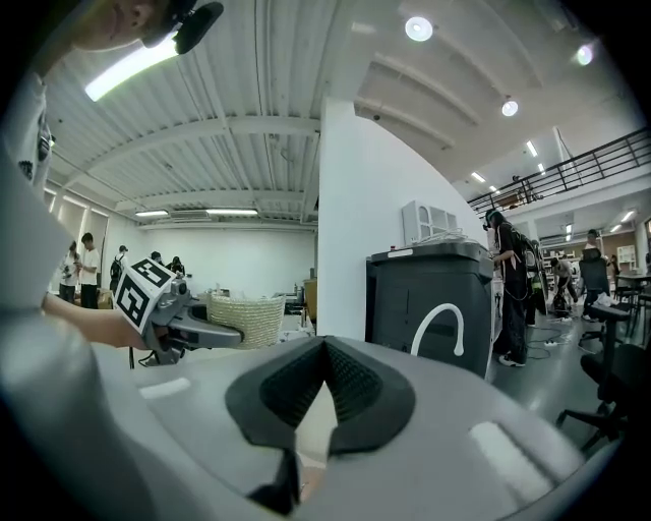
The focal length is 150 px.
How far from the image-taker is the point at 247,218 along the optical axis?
3867 millimetres

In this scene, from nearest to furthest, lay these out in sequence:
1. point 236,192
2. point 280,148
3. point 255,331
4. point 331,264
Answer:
point 255,331, point 331,264, point 280,148, point 236,192

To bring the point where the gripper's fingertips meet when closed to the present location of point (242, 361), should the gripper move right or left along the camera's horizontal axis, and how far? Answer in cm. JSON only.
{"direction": "left", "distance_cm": 3.4}

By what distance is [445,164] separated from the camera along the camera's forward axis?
4.047 m

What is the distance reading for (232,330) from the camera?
0.614 ft

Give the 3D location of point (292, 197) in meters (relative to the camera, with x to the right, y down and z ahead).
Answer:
(-0.659, -1.249, 2.877)

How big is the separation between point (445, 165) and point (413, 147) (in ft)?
5.128

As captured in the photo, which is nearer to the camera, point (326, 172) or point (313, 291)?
point (326, 172)

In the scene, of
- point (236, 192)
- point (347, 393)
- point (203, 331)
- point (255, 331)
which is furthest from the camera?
point (236, 192)

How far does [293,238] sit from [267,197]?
148.5cm

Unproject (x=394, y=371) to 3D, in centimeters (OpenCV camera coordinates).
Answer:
(2.9, 4.8, 5.4)

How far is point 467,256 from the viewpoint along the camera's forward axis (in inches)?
16.07

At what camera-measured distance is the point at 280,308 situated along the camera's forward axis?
0.774 ft

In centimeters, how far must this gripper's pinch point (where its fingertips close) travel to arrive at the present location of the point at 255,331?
14.9

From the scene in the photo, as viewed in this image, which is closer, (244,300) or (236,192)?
(244,300)

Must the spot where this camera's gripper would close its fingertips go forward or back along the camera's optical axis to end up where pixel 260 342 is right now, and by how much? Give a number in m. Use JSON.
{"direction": "forward", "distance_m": 0.105}

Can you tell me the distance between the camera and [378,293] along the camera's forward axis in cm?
77.6

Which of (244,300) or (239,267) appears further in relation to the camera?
(239,267)

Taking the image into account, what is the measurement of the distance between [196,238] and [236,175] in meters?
2.650

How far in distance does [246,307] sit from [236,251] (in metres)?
4.257

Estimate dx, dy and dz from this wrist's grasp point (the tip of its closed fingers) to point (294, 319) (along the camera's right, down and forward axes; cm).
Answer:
(-28.7, 49.6, 127.2)

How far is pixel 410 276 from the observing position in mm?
606

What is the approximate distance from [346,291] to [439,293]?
0.442 metres

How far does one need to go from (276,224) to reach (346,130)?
3.381 metres

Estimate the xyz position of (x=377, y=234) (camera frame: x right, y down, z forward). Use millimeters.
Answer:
(628, -317, 1776)

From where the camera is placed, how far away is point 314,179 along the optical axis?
211.0cm

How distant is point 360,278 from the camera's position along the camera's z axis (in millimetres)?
802
